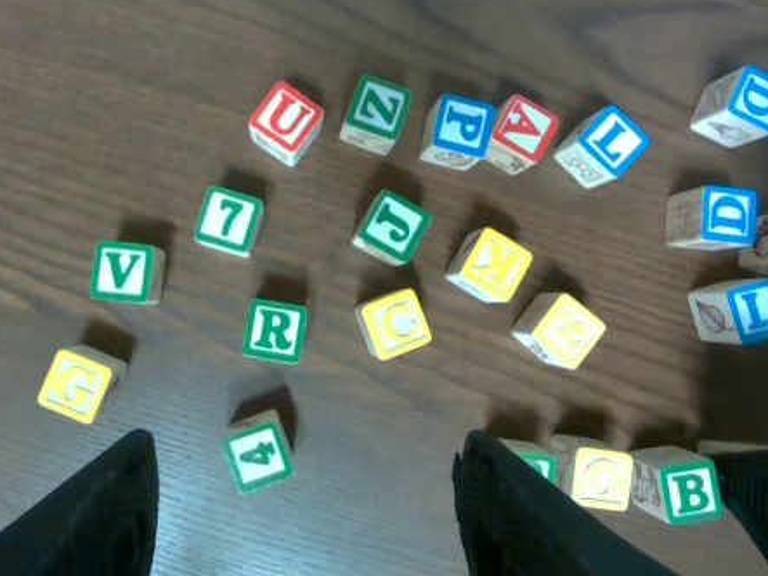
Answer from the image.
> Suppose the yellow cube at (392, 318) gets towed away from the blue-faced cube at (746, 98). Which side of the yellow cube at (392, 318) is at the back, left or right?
right
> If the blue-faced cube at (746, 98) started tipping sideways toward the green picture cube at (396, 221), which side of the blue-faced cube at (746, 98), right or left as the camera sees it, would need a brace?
left
